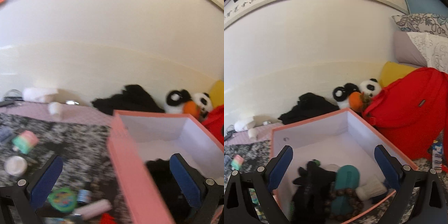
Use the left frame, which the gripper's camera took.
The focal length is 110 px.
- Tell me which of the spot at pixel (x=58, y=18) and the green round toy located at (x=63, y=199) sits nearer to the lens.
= green round toy located at (x=63, y=199)
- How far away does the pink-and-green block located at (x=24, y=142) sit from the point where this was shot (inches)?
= 12.3
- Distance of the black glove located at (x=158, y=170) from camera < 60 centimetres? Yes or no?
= yes
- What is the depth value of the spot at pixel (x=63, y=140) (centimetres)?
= 37.3
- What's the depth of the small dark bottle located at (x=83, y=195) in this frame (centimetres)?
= 21.4
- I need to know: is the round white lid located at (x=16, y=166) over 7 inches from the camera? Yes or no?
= yes
